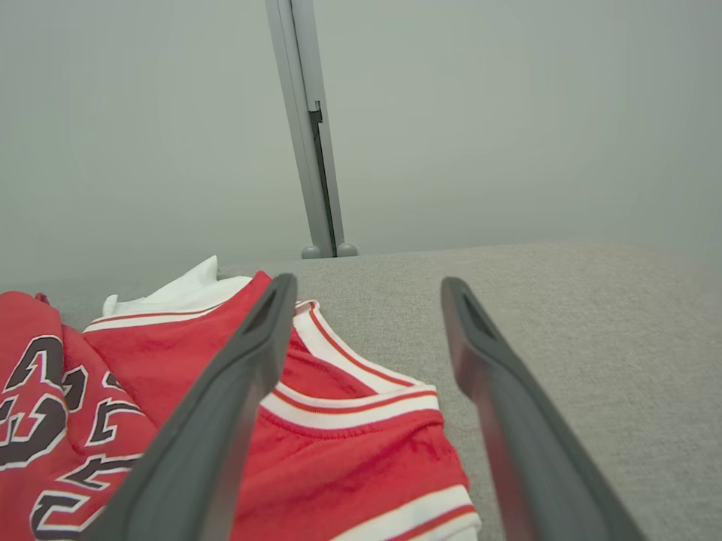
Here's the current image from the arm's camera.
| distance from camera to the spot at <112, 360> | 267 mm |
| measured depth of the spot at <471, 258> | 385 mm |
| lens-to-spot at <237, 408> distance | 68 mm |
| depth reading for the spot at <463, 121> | 584 mm |
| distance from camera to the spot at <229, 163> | 645 mm |
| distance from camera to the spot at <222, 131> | 618 mm |
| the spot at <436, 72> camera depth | 551 mm |
